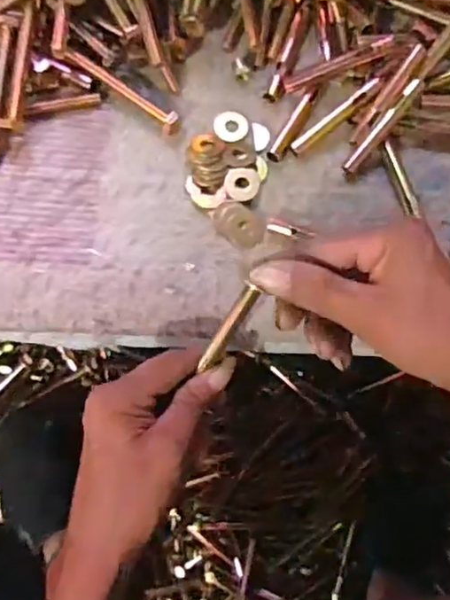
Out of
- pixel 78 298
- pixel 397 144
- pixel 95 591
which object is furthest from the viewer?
pixel 397 144

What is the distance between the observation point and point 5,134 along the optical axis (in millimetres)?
441

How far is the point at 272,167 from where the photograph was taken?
43.4 centimetres

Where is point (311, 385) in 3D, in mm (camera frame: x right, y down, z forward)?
(104, 101, 696)

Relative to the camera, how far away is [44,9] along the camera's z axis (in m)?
0.450

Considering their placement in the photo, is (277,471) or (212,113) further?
(277,471)

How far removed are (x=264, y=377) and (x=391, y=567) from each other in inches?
10.38

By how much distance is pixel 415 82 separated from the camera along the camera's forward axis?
41.9 centimetres

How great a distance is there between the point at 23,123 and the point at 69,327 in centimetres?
14.9

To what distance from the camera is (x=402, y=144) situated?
0.439 m

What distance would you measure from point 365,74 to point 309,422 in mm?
406

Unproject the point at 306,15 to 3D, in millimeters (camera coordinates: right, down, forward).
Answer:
(65, -222, 463)

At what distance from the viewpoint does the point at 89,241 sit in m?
0.414

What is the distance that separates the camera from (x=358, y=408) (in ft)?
2.265

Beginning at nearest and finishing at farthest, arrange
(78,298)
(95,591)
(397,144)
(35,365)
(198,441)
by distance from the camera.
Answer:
1. (95,591)
2. (78,298)
3. (397,144)
4. (198,441)
5. (35,365)

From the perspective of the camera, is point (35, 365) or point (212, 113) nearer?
point (212, 113)

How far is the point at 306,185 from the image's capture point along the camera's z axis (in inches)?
16.80

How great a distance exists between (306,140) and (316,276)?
166mm

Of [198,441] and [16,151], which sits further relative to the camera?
[198,441]

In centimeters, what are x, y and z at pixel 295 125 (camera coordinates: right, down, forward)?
(5.3, -12.9, 43.7)

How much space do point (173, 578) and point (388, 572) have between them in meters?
0.256

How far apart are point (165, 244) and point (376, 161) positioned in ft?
0.546

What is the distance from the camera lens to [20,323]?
0.408m
